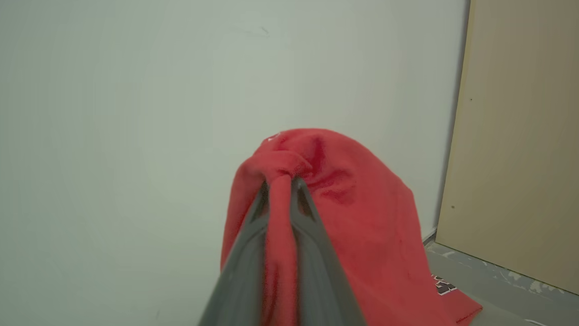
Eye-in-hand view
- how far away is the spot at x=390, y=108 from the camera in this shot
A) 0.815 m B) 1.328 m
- A)
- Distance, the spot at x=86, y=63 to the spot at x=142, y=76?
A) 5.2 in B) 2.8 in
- B)
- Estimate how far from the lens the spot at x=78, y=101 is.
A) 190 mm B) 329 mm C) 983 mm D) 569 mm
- B)
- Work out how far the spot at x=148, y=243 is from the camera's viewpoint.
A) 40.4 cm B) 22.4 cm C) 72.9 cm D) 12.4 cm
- A)
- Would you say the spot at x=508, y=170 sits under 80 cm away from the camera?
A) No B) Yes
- A)
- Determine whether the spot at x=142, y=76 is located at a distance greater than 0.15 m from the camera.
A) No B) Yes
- B)
